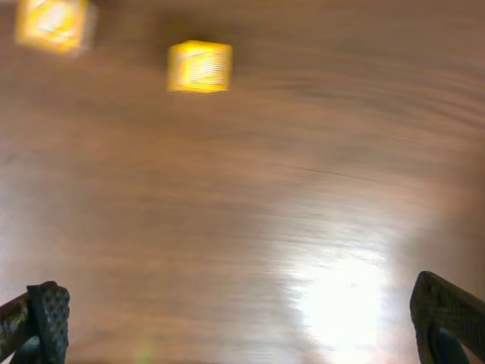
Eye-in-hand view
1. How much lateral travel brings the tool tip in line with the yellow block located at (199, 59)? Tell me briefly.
2.1 centimeters left.
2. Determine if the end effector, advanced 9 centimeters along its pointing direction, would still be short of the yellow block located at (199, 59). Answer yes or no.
yes
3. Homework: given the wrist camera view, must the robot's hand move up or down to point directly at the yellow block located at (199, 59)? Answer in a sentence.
Go up.
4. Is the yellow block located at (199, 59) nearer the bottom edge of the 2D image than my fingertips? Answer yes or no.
No.
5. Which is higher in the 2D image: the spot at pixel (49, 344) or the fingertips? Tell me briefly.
In the 2D image, the fingertips appear higher than the spot at pixel (49, 344).
